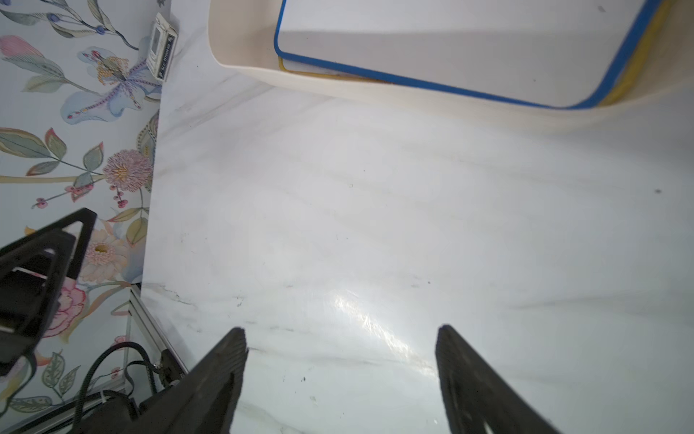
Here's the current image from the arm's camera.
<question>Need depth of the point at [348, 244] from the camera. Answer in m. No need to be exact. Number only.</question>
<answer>0.26</answer>
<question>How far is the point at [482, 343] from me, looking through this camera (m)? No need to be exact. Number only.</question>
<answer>0.20</answer>
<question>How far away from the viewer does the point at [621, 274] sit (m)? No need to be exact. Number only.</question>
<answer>0.15</answer>
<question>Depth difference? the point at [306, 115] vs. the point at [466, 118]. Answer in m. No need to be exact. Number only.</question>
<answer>0.10</answer>
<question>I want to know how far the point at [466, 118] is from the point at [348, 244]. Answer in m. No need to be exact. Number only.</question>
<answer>0.15</answer>
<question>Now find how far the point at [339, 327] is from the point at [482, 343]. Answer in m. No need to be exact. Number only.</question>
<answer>0.14</answer>
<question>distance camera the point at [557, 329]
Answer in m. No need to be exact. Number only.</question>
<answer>0.17</answer>
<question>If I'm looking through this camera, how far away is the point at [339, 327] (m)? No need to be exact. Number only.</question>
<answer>0.27</answer>
